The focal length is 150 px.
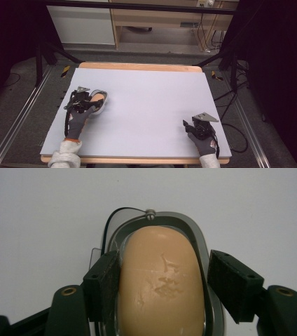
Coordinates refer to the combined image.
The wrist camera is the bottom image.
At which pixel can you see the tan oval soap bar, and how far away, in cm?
[161,283], 7.5 cm

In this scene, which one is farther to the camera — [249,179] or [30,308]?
[249,179]

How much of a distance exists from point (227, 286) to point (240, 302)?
0.033 ft

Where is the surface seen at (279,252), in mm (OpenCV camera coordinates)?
(174, 0, 201)

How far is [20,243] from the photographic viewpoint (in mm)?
168

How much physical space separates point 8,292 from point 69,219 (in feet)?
0.32

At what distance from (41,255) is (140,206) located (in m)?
0.14

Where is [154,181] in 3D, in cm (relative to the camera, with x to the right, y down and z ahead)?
(0.9, -11.4, 24.6)

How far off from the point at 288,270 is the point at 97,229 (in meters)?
0.24

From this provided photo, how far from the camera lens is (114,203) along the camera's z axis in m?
0.21

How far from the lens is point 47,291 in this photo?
14.7 centimetres

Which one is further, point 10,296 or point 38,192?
point 38,192

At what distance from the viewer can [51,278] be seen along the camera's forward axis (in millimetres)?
153

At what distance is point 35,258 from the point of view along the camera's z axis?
16.1cm

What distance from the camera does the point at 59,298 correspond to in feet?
0.20

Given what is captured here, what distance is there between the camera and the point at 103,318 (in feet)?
0.23

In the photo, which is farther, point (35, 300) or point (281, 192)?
point (281, 192)

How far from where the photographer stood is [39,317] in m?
0.06
